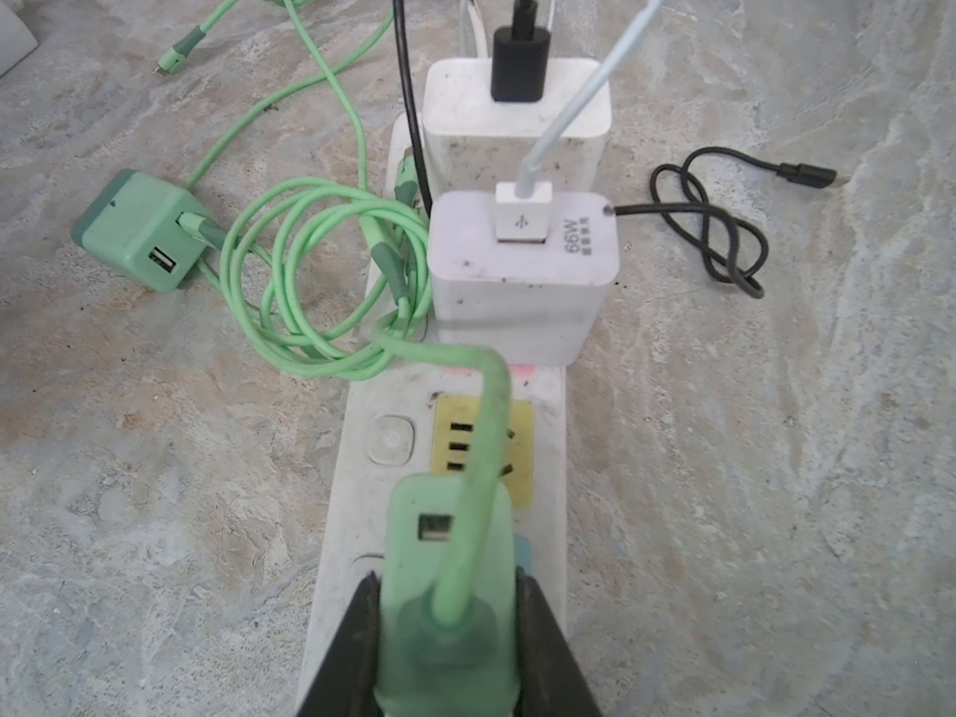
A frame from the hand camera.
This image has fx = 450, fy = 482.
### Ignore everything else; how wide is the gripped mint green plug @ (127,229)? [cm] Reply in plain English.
Best guess: 5.1 cm.

